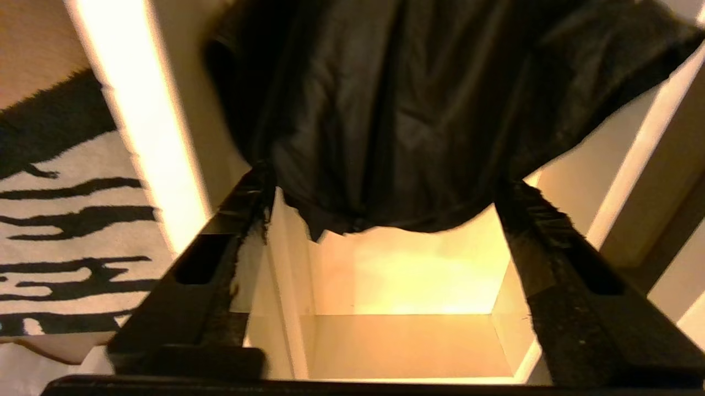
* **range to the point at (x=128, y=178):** 56 cm.
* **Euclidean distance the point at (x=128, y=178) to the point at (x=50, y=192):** 13 cm.
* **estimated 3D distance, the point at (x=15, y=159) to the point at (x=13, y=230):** 15 cm.
